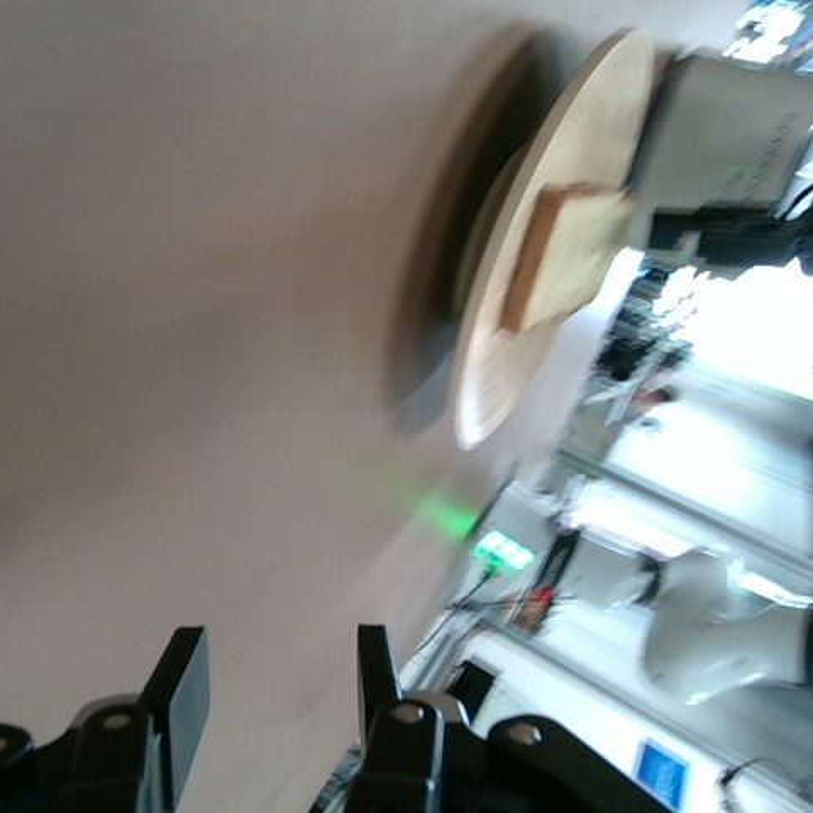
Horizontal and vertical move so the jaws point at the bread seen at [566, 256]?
Right by 17.4 centimetres; up by 14.4 centimetres
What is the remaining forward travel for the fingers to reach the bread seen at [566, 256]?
29.6 centimetres
